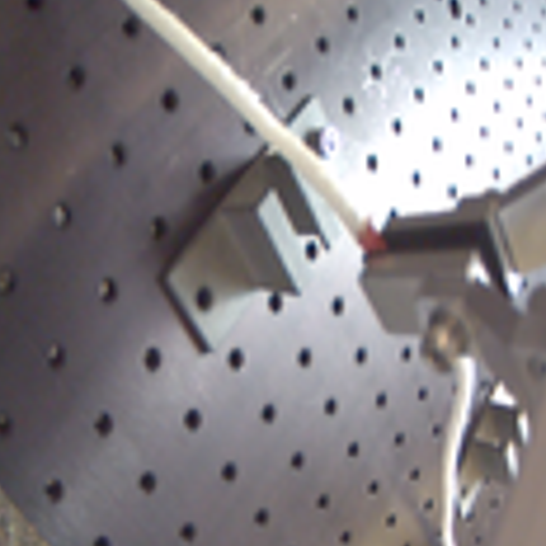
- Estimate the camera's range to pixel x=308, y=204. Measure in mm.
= 175
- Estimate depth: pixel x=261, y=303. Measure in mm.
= 197
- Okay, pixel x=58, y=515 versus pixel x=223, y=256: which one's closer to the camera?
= pixel x=58, y=515
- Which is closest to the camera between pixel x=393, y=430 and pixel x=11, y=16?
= pixel x=11, y=16
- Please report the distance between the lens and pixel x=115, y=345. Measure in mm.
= 162
